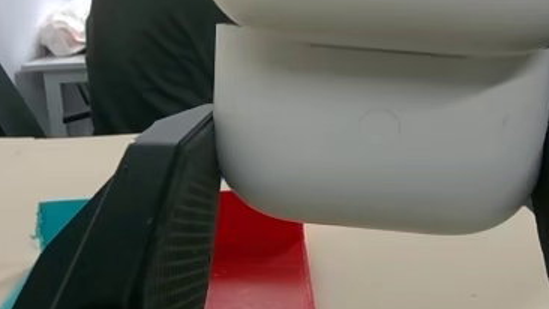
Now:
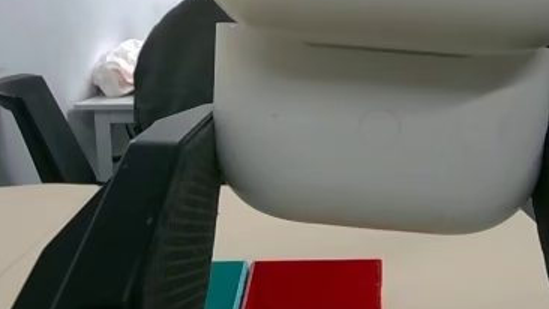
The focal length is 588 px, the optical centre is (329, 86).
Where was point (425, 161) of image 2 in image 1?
moved
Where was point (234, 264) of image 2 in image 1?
hidden
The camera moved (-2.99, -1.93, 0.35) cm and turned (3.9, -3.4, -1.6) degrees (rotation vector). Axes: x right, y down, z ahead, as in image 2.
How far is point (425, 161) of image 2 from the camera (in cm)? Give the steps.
In image 1: it moved, so can't triangulate
Depth by eye ≈ 8.4 cm
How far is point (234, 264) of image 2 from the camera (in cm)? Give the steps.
In image 1: hidden, so can't triangulate
Depth by eye ≈ 33.8 cm
